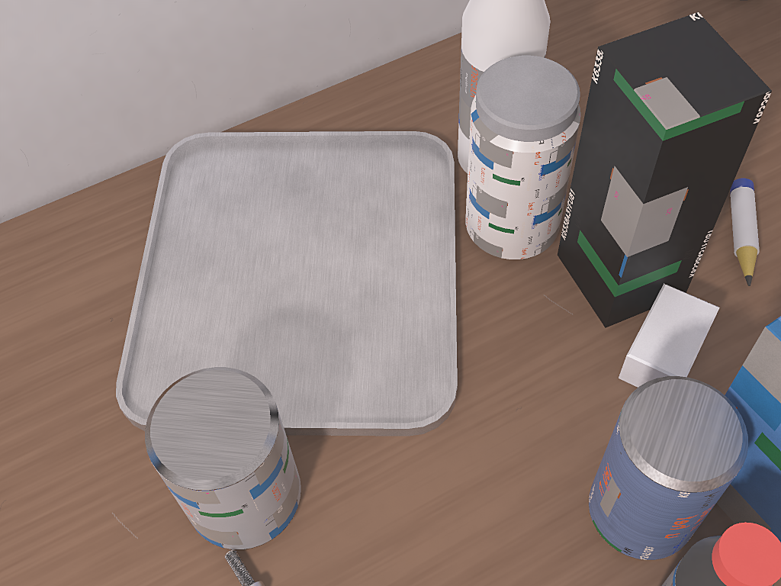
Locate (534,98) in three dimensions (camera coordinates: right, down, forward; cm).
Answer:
(9.1, -12.3, 58.0)

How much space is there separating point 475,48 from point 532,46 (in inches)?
1.51

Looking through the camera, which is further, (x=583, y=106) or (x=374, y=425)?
(x=583, y=106)

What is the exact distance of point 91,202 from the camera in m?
0.73

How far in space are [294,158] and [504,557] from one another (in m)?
0.36

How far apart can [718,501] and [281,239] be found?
1.180 feet

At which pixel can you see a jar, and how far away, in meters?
(520, 155), 0.585 meters

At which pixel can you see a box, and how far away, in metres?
(655, 162), 0.504 metres

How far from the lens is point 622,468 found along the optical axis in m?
0.49

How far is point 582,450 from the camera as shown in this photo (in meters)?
0.60

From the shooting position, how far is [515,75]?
592 mm

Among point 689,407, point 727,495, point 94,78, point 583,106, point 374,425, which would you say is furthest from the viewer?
point 94,78

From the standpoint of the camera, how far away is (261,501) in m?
0.53

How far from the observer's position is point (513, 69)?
0.59 m

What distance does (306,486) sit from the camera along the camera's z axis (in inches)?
23.51

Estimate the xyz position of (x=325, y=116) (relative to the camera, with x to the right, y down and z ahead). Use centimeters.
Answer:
(-5.5, -14.9, 77.6)

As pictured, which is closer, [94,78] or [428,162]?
[428,162]

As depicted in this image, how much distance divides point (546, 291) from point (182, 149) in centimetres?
31.8

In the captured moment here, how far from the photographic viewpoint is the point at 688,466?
46.6cm
